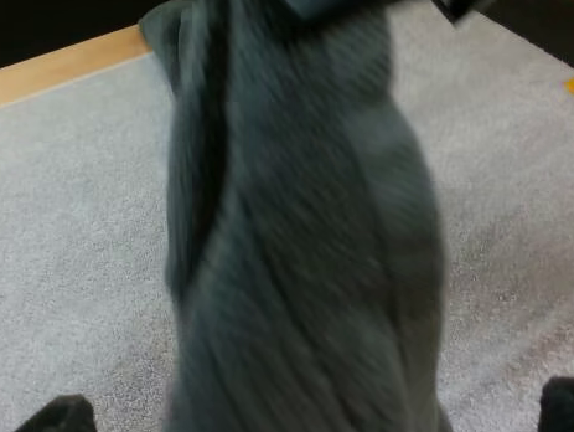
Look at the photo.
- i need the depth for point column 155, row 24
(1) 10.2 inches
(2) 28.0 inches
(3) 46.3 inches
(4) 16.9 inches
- 2
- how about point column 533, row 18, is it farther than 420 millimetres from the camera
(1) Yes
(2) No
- 1
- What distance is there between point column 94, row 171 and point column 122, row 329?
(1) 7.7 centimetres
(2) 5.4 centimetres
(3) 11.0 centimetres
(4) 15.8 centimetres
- 4
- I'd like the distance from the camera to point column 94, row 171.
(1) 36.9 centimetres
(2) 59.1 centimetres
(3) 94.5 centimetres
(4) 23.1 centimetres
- 2
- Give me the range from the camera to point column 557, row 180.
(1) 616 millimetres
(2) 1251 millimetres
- 1
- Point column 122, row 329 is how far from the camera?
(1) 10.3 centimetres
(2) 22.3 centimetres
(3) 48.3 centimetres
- 3
